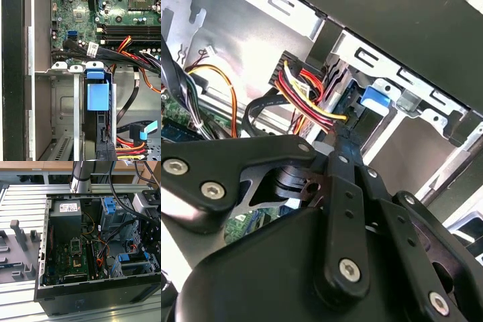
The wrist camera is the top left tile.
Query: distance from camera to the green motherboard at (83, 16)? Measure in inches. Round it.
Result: 12 in
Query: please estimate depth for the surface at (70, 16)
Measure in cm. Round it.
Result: 31 cm
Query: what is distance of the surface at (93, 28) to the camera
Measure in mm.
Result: 307 mm
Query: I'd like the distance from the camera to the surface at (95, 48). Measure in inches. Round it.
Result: 9 in
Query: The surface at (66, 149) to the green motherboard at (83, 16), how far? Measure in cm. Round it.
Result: 22 cm
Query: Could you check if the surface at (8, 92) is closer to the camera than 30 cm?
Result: yes
